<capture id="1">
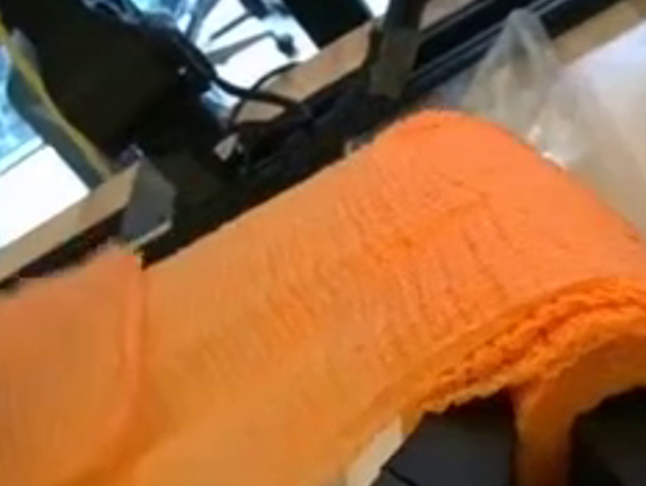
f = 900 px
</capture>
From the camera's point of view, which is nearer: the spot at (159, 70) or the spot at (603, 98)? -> the spot at (603, 98)
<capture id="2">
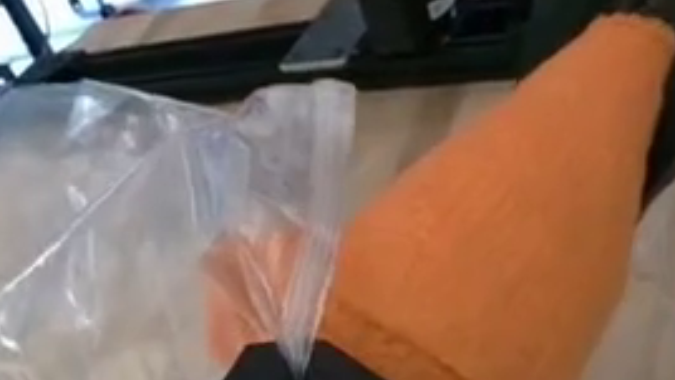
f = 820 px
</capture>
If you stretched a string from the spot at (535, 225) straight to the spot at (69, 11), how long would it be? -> 3623 mm
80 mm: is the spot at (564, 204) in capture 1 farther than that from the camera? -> yes
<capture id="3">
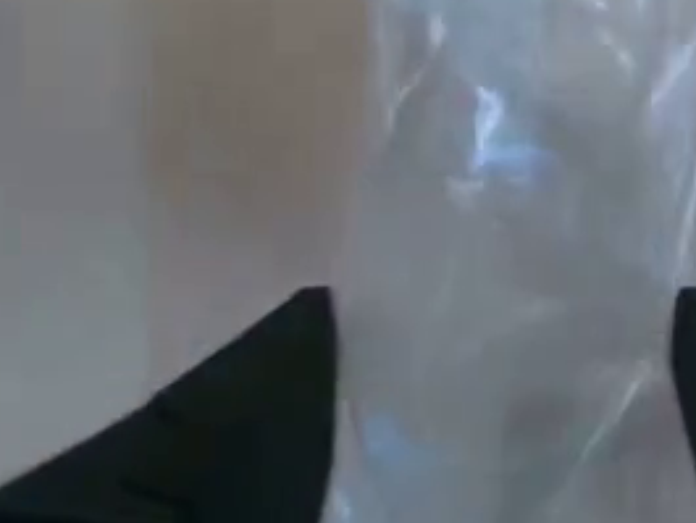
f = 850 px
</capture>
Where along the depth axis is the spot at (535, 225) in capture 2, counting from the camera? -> 124 mm
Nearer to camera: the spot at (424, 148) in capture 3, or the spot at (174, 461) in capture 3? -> the spot at (174, 461) in capture 3
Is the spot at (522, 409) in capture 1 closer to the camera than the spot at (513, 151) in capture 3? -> yes
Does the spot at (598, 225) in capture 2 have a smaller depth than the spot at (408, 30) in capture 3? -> no
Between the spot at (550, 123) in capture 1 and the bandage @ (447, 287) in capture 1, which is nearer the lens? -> the bandage @ (447, 287) in capture 1
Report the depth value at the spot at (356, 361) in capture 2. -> 98 mm
